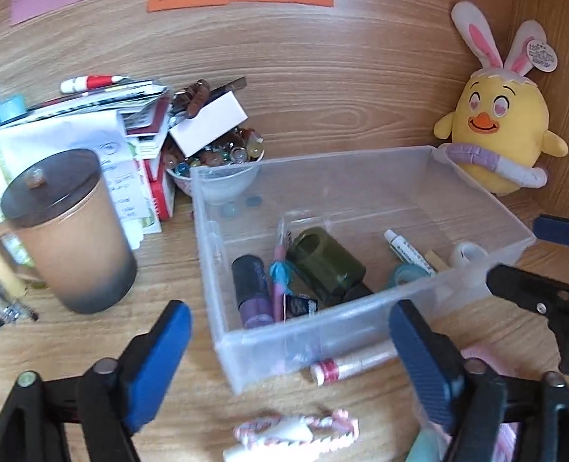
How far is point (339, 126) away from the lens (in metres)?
0.39

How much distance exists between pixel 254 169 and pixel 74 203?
14.8 cm

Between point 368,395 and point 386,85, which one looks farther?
point 386,85

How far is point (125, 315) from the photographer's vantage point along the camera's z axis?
0.22m

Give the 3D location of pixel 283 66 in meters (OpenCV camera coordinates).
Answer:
(-0.002, -0.190, 0.318)

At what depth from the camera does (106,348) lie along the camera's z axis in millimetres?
194

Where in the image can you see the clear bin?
(341, 335)

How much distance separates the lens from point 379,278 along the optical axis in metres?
0.26

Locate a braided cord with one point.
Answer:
(291,432)

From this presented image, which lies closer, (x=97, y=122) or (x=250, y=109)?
(x=97, y=122)

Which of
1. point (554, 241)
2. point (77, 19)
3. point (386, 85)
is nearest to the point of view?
point (554, 241)

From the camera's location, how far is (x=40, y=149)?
179 millimetres

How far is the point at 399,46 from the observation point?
323 millimetres

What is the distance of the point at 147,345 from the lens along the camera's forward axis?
8.1cm

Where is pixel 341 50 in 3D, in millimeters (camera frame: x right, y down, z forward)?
(68, -217, 317)

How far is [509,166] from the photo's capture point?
0.28m

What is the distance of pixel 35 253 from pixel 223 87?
0.725ft

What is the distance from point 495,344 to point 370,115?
32.1 cm

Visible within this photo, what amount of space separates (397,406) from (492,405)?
0.14m
